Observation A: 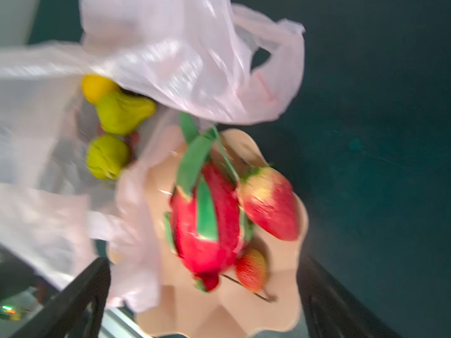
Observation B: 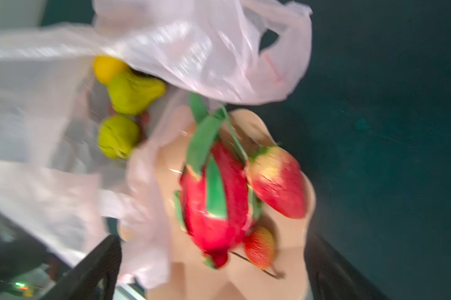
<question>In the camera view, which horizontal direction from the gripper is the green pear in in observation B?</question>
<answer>Left</answer>
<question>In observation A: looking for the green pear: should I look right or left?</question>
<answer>Left</answer>
